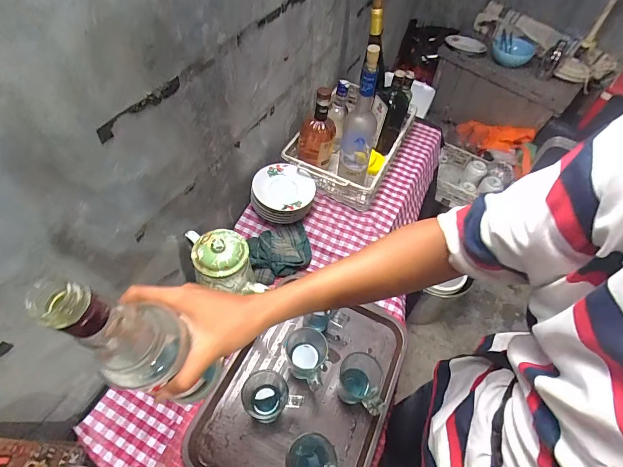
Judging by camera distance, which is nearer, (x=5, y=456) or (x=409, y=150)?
(x=5, y=456)

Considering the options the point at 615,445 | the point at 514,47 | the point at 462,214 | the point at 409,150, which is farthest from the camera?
the point at 514,47

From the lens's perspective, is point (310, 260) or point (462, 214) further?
point (310, 260)

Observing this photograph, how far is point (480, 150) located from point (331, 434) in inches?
55.14

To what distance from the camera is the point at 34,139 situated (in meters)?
0.353

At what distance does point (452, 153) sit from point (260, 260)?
1.168 m

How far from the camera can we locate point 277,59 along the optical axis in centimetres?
72.1

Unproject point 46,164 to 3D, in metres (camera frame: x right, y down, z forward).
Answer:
(-0.283, -0.074, 0.373)

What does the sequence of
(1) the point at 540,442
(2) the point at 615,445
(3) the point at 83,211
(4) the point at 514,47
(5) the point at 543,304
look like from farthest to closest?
(4) the point at 514,47
(3) the point at 83,211
(5) the point at 543,304
(1) the point at 540,442
(2) the point at 615,445

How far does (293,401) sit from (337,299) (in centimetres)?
29.1

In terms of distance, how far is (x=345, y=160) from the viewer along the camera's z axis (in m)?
0.837

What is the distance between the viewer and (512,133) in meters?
1.626

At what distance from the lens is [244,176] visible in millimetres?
833

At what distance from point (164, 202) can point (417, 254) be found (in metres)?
0.429

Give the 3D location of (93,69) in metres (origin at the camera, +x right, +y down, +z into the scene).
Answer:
(-0.236, -0.178, 0.379)

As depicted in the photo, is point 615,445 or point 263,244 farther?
point 263,244

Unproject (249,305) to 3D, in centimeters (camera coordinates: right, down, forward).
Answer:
(-6.4, 7.4, 35.8)

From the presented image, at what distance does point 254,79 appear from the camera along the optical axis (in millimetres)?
683

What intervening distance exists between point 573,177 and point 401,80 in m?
0.743

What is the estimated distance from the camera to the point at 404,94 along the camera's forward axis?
950 mm

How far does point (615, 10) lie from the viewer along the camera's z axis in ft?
4.715

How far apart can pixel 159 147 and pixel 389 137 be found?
72.3 cm

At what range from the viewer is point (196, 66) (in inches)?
20.15
